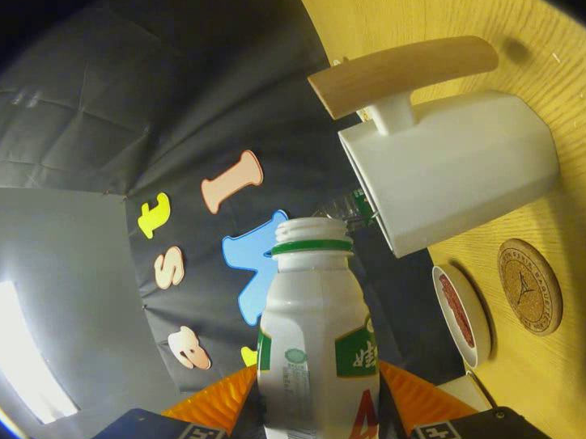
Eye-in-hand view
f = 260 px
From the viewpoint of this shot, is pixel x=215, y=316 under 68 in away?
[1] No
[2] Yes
2
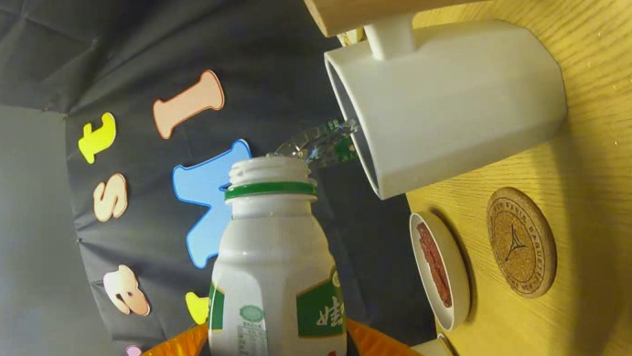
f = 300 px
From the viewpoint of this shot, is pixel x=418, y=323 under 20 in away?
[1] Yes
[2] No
2
